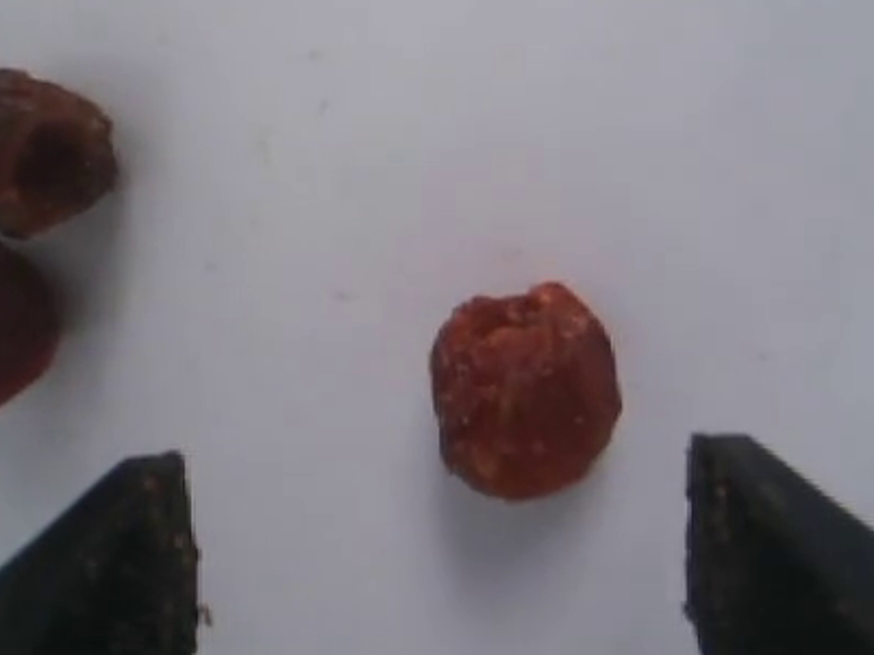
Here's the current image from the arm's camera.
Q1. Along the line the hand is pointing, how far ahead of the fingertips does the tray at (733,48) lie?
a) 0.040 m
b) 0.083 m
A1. a)

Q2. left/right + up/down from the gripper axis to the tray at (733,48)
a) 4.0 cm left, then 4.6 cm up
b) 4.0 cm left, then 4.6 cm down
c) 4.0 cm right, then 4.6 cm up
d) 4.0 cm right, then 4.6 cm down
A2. c)

